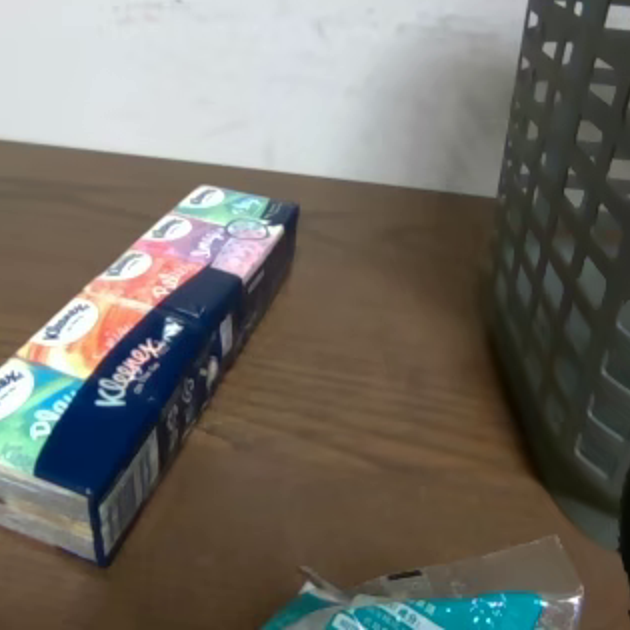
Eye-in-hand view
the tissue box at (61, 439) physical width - 8.6 cm
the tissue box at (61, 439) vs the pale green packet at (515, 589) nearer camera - The pale green packet
